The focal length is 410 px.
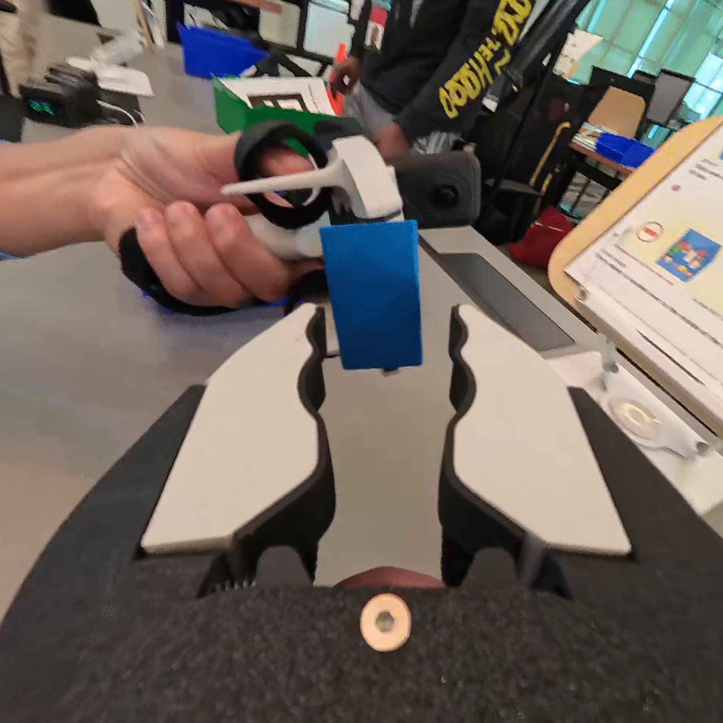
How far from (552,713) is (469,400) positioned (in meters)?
0.05

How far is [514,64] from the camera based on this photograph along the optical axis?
994 millimetres

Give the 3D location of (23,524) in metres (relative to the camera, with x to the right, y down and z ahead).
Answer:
(-0.207, 0.099, 0.276)

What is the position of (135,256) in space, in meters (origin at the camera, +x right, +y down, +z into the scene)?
(-0.108, -0.053, 0.204)

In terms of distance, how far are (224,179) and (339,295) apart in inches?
4.17

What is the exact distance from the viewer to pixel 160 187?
207mm

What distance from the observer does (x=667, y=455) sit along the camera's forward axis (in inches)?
17.75

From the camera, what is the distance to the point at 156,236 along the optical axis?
0.19 meters

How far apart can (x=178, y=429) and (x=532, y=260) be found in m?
2.65

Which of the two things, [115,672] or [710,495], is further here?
[710,495]

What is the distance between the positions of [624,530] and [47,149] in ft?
1.00

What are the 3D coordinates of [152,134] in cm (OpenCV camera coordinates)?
(-10.0, -11.1, 19.9)

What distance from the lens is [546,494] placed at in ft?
0.22

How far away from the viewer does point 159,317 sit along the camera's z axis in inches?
16.95

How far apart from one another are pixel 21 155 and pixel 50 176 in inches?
1.02

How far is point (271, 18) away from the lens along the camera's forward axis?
325.8cm

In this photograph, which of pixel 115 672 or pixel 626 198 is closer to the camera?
pixel 115 672

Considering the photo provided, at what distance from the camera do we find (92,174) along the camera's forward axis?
0.22 metres

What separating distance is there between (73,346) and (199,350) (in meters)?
0.10

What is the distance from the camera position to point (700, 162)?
0.37 meters
